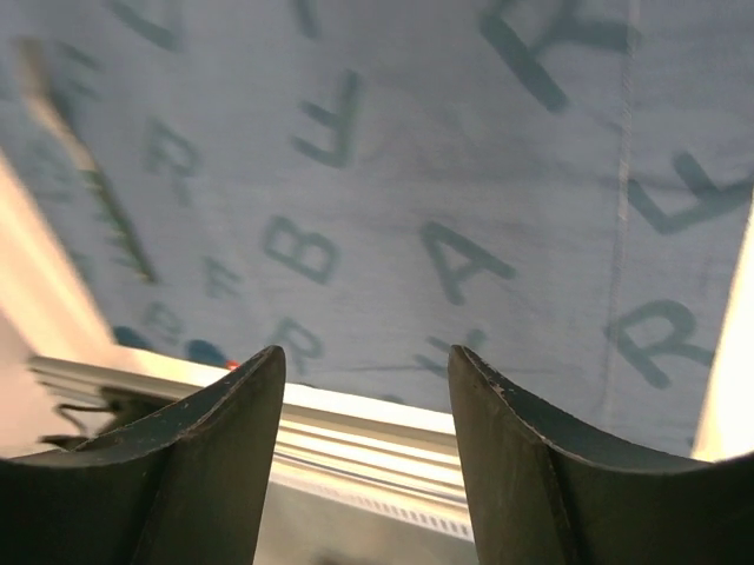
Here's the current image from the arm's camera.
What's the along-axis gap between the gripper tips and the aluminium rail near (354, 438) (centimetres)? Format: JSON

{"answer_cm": 9.8}

